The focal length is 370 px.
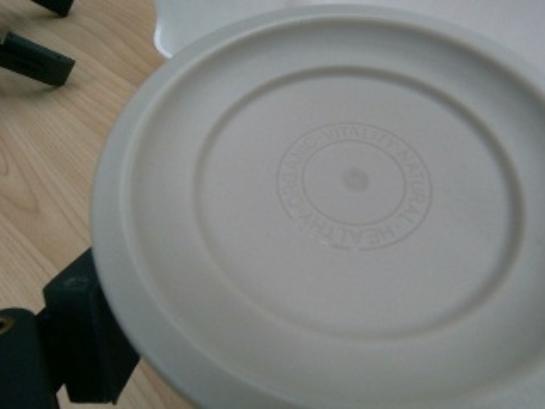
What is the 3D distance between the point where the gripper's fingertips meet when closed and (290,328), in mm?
52

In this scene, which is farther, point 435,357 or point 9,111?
point 9,111

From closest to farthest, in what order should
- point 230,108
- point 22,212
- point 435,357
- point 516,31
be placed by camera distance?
point 435,357
point 230,108
point 516,31
point 22,212

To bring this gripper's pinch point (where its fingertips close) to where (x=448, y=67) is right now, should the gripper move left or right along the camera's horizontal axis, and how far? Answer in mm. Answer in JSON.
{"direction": "right", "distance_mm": 27}

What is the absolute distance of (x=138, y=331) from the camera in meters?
0.060

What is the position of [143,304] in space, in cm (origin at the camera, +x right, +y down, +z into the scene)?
(-2.1, 1.6, 6.2)

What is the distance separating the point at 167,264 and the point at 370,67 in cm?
6.6

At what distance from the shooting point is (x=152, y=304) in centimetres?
6.2

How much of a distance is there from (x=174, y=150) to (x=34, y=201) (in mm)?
185

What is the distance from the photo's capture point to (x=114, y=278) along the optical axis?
64 millimetres

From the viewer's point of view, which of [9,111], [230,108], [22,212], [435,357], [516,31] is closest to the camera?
[435,357]

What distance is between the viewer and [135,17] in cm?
32.8

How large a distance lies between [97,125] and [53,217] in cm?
7.3

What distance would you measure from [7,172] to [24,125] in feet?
0.135

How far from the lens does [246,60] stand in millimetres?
90

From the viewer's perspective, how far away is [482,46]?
0.086m

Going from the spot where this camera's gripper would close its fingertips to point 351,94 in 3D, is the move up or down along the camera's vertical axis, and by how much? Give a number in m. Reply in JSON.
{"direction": "up", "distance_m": 0.033}

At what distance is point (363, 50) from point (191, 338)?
0.254ft

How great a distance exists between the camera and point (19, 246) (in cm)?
20.9

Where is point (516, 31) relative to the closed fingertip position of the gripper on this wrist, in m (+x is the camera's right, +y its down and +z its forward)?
(0.121, -0.104, 0.086)

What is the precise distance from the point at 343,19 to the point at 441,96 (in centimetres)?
3.1

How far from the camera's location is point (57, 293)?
6.6cm

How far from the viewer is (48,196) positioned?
8.89 inches

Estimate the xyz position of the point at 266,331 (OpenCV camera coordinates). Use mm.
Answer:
(-1, 21, 63)

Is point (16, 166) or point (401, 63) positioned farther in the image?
point (16, 166)

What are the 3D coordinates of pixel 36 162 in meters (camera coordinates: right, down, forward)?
(-0.147, -0.026, 0.241)

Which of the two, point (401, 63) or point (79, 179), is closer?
point (401, 63)
